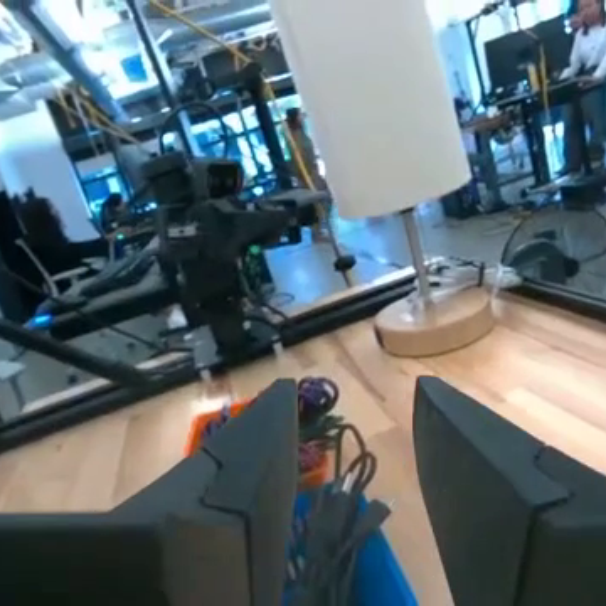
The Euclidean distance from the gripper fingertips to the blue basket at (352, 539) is 19.3 centimeters.
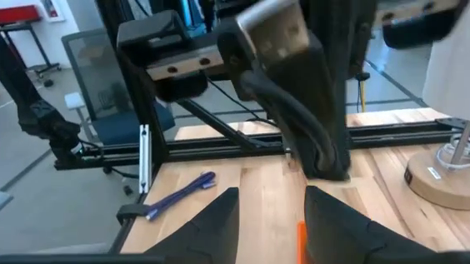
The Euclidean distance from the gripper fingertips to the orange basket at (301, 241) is 28.9 centimeters.
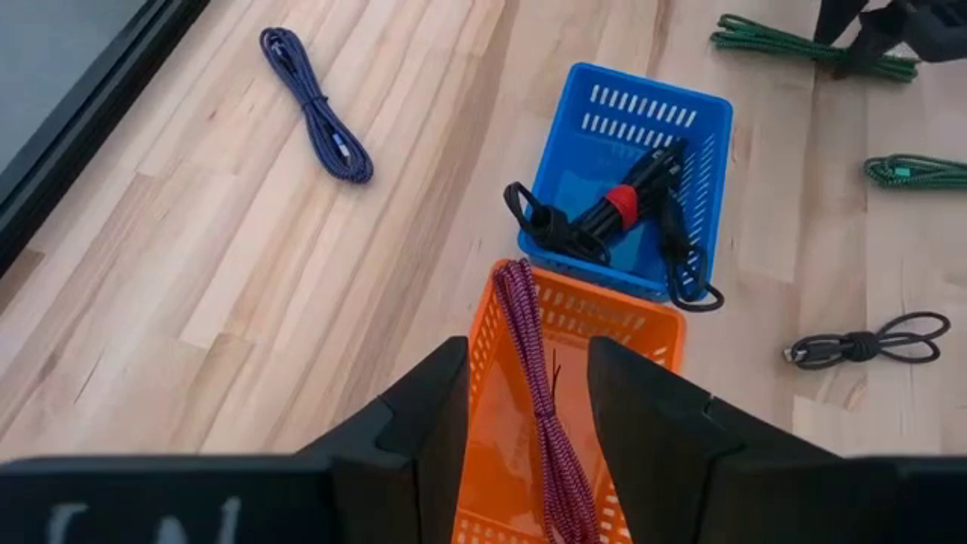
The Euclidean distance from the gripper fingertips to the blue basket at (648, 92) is 29.6 centimeters.
